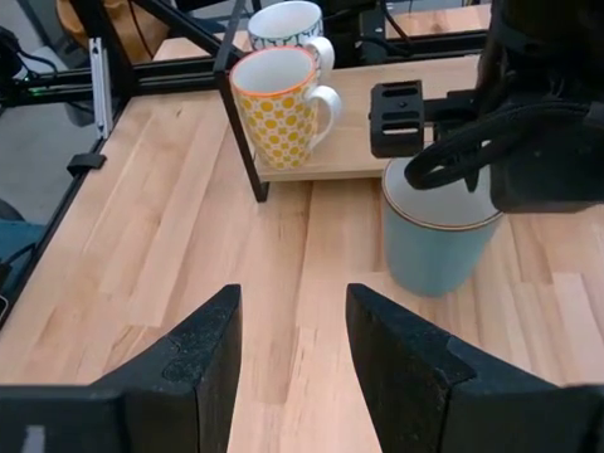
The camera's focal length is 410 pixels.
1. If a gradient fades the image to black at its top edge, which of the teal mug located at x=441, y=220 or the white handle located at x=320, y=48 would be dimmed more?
The white handle.
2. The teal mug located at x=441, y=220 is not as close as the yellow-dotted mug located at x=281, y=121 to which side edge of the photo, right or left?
Left.
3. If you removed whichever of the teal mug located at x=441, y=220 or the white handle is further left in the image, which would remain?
The teal mug.
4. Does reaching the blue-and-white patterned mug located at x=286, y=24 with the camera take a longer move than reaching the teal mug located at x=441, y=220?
Yes.
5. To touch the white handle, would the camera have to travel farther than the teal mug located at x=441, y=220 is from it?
Yes.
